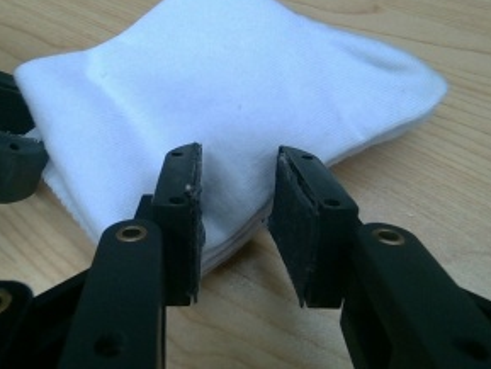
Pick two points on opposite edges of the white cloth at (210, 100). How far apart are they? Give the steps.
True size ~ 9.5 cm
Edges: (64, 203), (318, 24)
Apparent size = sqrt((318 - 64)**2 + (203 - 24)**2) = 311 px
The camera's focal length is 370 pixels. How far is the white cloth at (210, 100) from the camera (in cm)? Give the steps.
Depth = focal length * true size / apparent size = 370 * 9.5 / 311 = 11.3 cm
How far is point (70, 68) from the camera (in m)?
0.111
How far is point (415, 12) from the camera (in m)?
0.171
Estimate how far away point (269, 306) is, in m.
0.111
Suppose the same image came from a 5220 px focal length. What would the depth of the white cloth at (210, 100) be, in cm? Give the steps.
Depth = focal length * true size / apparent size = 5220 * 9.5 / 311 = 159.5 cm
